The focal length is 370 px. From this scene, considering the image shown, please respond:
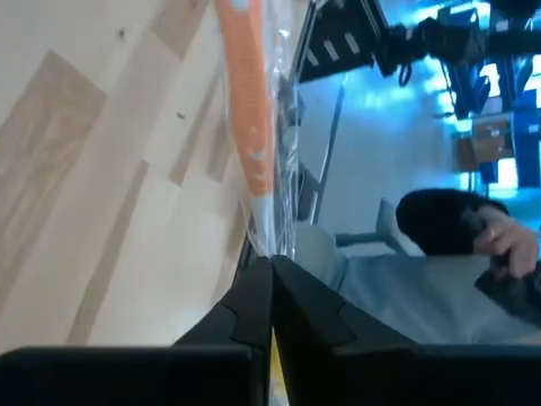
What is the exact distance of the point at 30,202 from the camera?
0.679 ft

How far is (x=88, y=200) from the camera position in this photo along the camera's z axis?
23.7cm

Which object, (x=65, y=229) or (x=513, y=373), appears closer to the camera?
(x=513, y=373)

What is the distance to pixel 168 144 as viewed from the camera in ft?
0.972

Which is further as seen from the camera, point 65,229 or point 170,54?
point 170,54

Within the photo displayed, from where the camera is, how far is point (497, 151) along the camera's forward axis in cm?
441.8

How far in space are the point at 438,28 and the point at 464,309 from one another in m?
0.556

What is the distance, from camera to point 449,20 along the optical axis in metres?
0.649

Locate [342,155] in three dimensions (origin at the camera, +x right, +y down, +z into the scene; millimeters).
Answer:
(492, -334, 2605)

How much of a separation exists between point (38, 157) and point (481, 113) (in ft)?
16.652

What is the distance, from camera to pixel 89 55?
0.242 m

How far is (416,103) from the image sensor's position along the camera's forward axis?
4.304 metres

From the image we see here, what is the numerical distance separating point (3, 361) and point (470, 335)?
906 mm

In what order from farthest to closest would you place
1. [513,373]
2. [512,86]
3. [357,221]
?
1. [512,86]
2. [357,221]
3. [513,373]

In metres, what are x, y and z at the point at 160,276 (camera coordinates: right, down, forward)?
(-0.088, 0.059, 0.283)

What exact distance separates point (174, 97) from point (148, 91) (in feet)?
0.087

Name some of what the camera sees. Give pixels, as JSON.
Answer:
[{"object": "wrapped orange toothbrush", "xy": [246, 125]}]

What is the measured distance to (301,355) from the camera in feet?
0.246
